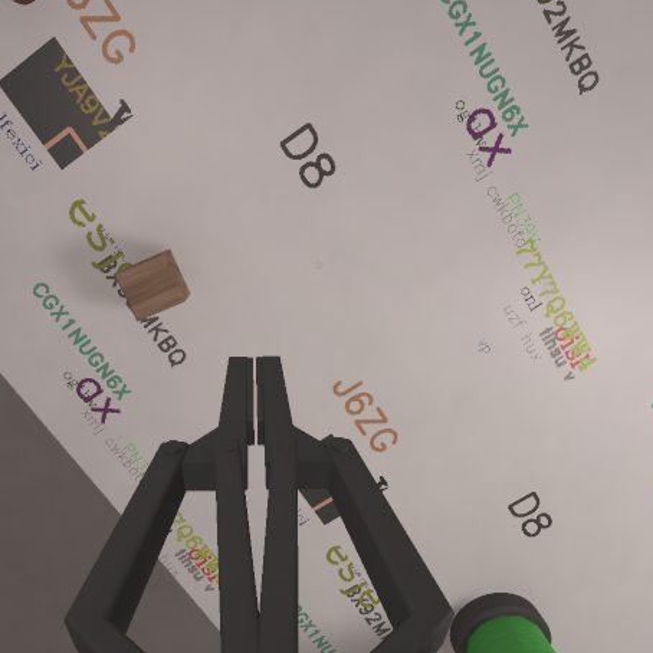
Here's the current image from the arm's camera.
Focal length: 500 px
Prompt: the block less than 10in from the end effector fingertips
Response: yes

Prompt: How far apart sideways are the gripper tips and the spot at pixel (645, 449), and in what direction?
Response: right 13.8in

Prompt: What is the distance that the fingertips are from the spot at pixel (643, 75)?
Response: about 15.9in

